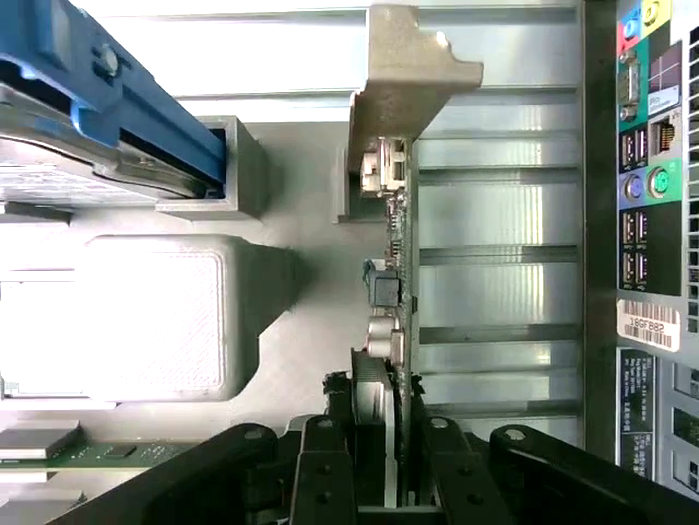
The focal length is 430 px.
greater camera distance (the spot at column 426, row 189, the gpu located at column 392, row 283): The spot at column 426, row 189.
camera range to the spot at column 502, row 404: 21.8 cm.
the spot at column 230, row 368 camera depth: 7.2 cm.
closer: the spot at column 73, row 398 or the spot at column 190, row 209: The spot at column 190, row 209.
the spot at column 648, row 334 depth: 18.1 cm.
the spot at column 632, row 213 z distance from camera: 18.8 cm.
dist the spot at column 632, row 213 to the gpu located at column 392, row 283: 13.0 cm.
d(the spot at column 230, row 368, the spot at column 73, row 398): 17.3 cm.
